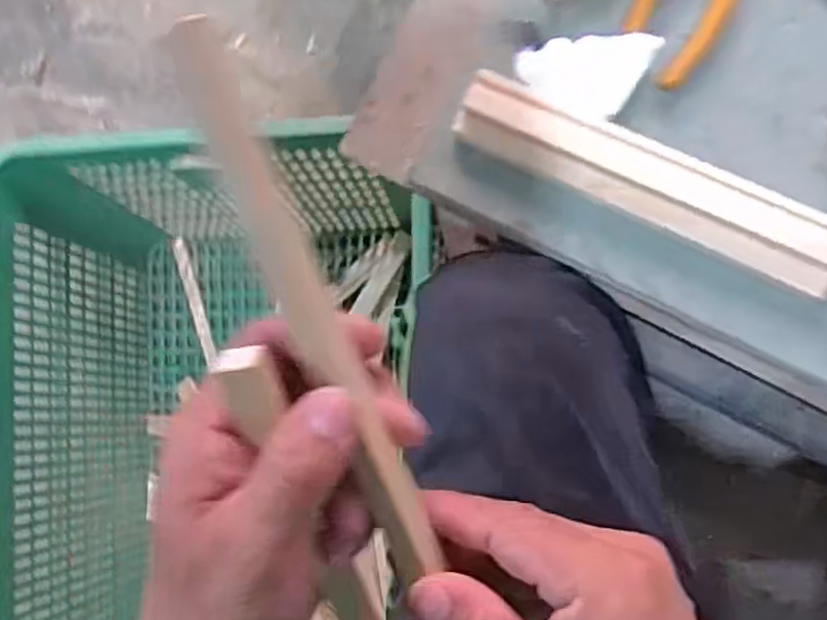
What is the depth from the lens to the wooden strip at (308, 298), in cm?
23.8
